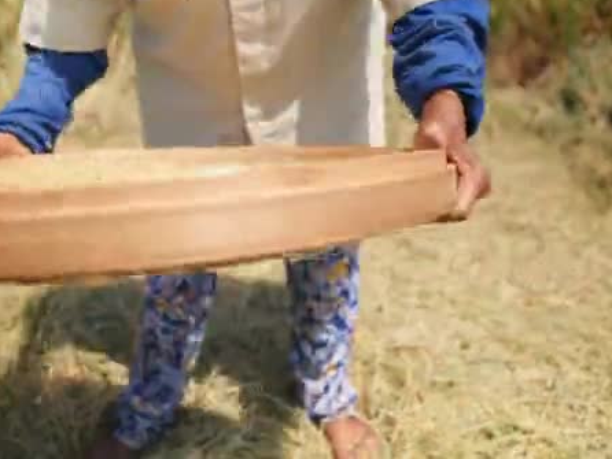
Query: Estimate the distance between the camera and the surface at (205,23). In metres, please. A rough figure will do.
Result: Approximately 2.3 m.
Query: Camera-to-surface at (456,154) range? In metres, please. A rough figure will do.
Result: I'd estimate 1.9 m.
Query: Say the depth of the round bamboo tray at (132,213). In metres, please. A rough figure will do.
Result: I'd say 1.7 m.
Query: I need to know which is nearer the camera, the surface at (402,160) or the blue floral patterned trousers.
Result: That's the surface at (402,160).
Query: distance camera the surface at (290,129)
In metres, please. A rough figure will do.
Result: The depth is 2.4 m.
